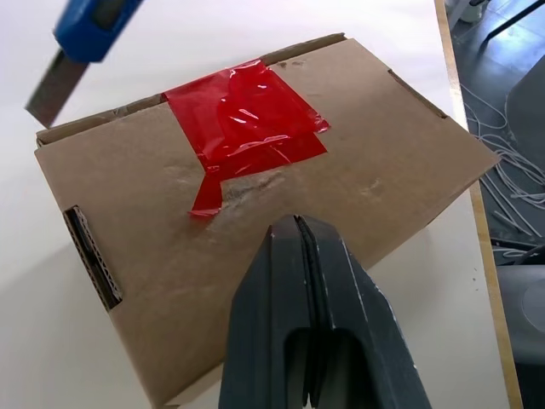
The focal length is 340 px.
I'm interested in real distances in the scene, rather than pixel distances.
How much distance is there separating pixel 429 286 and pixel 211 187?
0.120 m

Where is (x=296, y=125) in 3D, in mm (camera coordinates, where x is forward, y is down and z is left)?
(137, -33, -10)

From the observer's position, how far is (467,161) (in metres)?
0.137

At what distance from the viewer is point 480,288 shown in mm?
168

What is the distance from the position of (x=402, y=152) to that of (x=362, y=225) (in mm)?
42

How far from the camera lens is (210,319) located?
8.9 centimetres

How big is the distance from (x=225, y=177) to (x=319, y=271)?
0.063 m

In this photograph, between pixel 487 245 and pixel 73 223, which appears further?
pixel 487 245

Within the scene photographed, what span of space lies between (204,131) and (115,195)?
4.1 cm

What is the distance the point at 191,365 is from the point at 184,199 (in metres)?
0.051

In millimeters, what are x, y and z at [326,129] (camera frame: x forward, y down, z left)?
(138, -32, -22)

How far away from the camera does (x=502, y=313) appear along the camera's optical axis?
0.169 m

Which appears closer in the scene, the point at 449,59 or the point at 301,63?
the point at 301,63

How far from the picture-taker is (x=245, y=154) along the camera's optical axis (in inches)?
4.94

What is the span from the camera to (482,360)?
0.494 ft

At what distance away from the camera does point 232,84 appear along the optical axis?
14.7cm

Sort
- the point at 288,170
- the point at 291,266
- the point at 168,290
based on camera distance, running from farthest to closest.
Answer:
the point at 288,170, the point at 168,290, the point at 291,266

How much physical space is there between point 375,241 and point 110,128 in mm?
105

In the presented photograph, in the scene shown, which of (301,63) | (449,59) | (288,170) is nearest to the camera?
(288,170)

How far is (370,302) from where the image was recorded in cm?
6.2

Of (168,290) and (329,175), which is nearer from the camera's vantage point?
(168,290)

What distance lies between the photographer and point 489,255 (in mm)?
181

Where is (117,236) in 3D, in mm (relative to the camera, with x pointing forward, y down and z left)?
(102, 9, 47)
